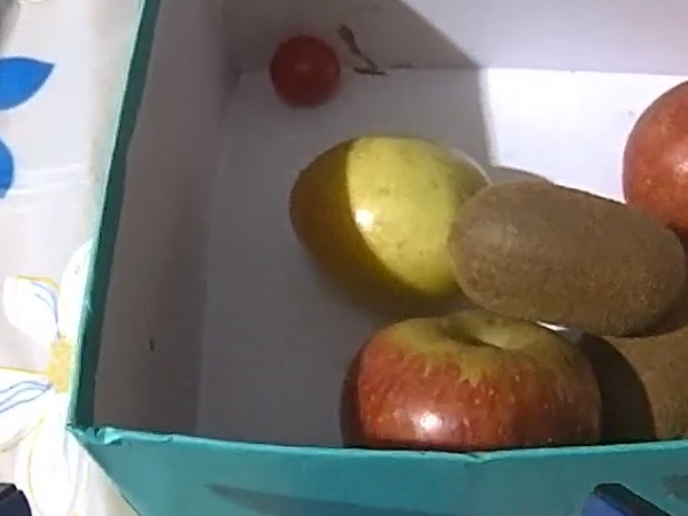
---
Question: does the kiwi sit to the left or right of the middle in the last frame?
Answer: right

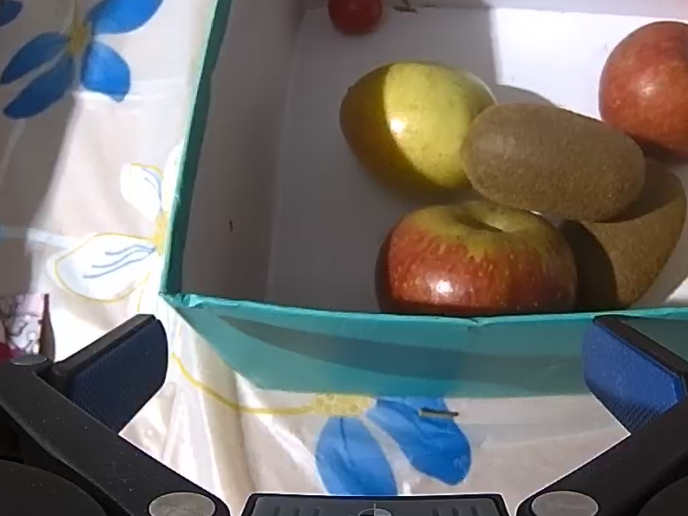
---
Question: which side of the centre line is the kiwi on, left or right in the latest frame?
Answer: right

